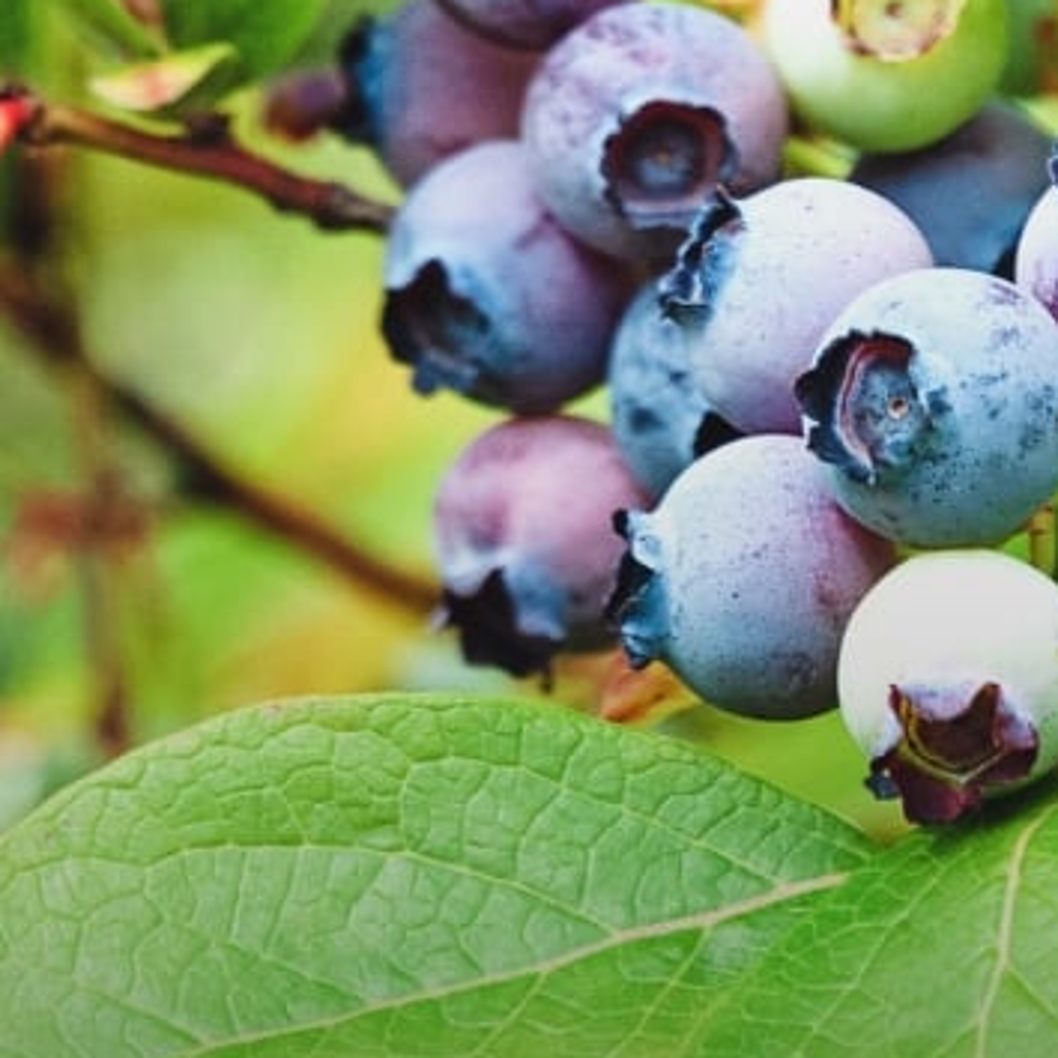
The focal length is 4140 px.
Looking at the picture, what's the actual width of the ripe blue blueberry located at <942, 407>? Use centimetres.
1.4 cm

I need the actual distance from the unripe green blueberry located at <972, 682> to the ripe blue blueberry located at <942, 407>, not the on-screen one. Use centimetres.
1.3 cm

How far away does the ripe blue blueberry located at <942, 407> sit from the point where this was shot? Use centimetres.
19.8 cm

